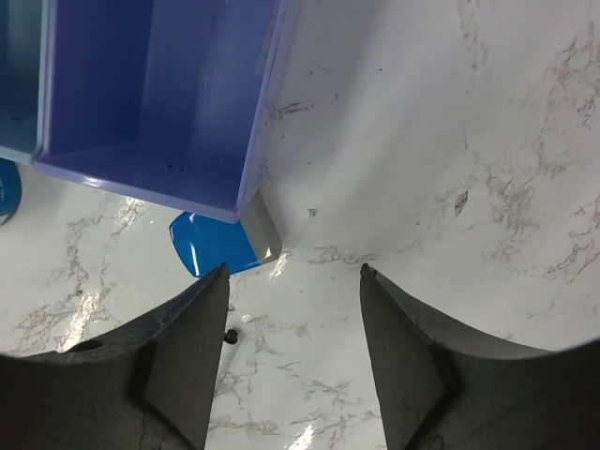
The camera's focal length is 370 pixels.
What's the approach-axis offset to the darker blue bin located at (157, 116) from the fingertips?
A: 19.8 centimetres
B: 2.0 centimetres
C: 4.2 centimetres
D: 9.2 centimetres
D: 9.2 centimetres

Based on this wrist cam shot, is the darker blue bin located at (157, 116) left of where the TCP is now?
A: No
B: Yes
B: Yes

